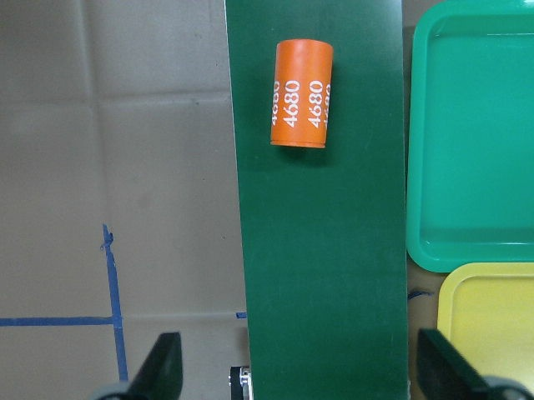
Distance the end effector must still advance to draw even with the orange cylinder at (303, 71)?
To be level with the orange cylinder at (303, 71), the gripper must still advance 15.4 cm.

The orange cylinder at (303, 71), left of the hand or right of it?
With respect to the fingers, the orange cylinder at (303, 71) is located on the right.

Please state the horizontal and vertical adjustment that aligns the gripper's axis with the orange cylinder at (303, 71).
In the tool frame, pointing the fingers straight at the orange cylinder at (303, 71) calls for a shift of 1.4 cm right and 14.5 cm up.

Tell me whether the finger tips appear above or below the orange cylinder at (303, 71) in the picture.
The finger tips appear below the orange cylinder at (303, 71) in the picture.

